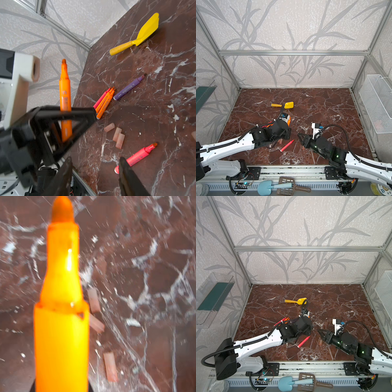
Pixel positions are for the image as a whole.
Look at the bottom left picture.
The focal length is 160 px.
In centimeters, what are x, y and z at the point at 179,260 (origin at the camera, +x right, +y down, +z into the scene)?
(17.0, -6.8, 39.0)

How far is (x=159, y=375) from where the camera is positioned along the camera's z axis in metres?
0.309

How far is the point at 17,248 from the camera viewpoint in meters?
0.244

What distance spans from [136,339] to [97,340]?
0.072m

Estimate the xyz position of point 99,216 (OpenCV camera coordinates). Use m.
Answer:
(0.002, -0.147, 0.328)

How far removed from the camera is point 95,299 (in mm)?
276

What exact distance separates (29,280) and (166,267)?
0.908 feet

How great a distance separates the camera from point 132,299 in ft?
1.043

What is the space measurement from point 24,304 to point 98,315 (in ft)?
0.403

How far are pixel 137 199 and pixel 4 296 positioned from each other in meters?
0.346

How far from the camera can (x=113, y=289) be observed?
0.306 m

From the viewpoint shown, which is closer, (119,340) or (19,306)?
(19,306)

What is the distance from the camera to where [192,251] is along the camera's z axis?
41.3 cm

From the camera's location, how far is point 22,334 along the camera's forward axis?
0.224 m

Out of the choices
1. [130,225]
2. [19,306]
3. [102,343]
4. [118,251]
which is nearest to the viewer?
[19,306]

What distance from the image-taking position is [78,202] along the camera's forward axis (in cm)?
31.4

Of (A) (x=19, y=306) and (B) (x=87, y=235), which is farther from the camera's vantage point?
(B) (x=87, y=235)
